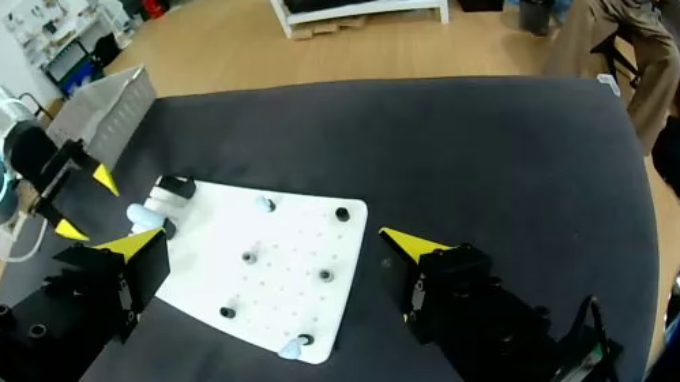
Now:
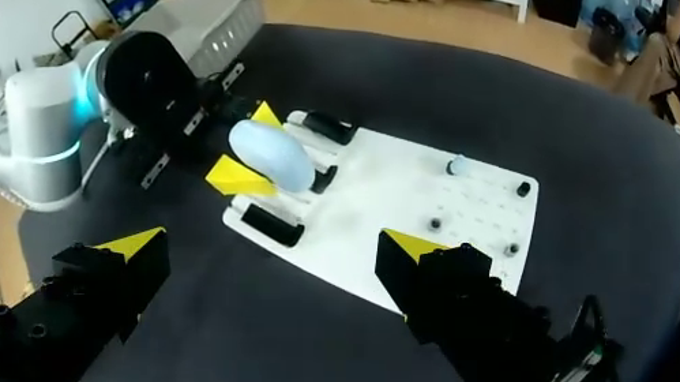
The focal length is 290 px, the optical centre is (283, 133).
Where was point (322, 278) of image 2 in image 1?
[177, 307]
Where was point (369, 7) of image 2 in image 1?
[294, 47]
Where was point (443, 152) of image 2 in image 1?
[267, 191]
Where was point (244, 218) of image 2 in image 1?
hidden
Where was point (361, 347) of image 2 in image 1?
[208, 361]
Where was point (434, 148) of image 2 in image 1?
[261, 189]
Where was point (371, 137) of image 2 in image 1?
[211, 188]
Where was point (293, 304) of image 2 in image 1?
[161, 328]
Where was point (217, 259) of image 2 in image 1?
hidden
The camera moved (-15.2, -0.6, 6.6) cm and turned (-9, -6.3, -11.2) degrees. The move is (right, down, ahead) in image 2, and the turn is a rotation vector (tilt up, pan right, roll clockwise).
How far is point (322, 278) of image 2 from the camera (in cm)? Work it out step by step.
In image 1: (177, 307)
Lens distortion: too large to triangulate
Estimated depth ≈ 23.3 cm
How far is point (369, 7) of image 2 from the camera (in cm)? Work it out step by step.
In image 1: (294, 47)
Lens distortion: too large to triangulate
Estimated depth ≈ 175.9 cm
